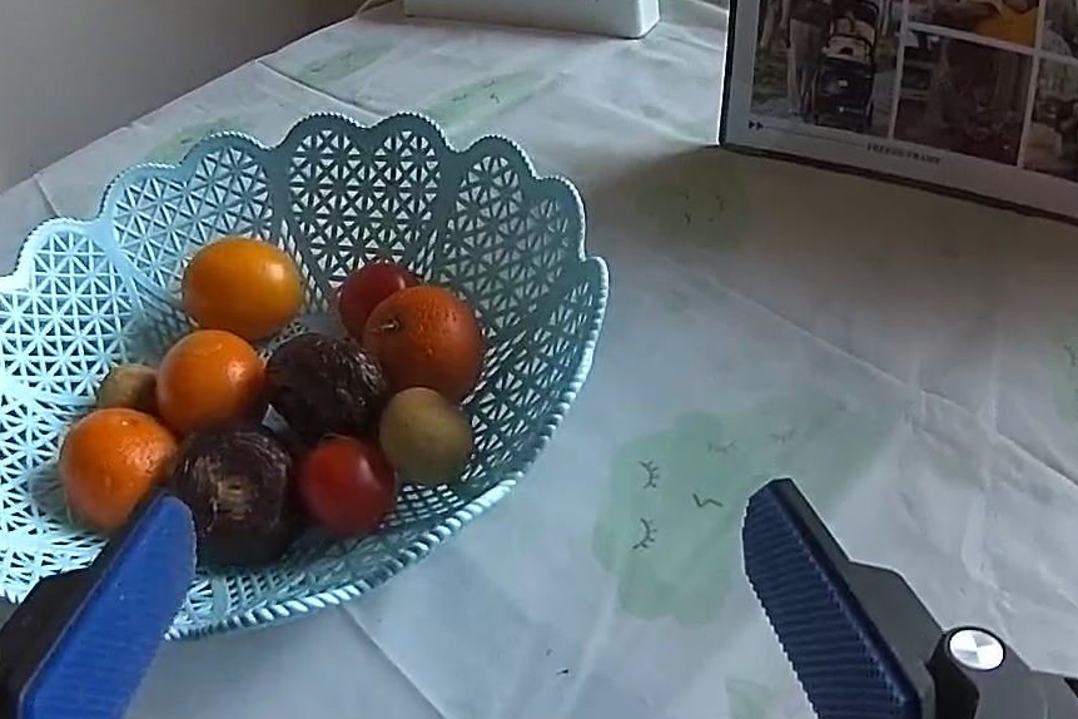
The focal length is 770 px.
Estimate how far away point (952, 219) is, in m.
0.288
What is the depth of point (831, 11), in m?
0.305
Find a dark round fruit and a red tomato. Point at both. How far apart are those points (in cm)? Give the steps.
Dark round fruit: pixel (326, 385), depth ≈ 21.2 cm
Red tomato: pixel (347, 475), depth ≈ 20.1 cm
Offset in the image plane ≈ 2.4 cm
Depth offset = 21.2 - 20.1 = 1.1 cm
Straight-line distance = √(offset in the image plane² + depth offset²) = √(2.4² + 1.1²) = 2.6 cm
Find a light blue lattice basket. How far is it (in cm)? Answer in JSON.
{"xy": [89, 300], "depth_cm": 27.2}
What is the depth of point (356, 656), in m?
0.183
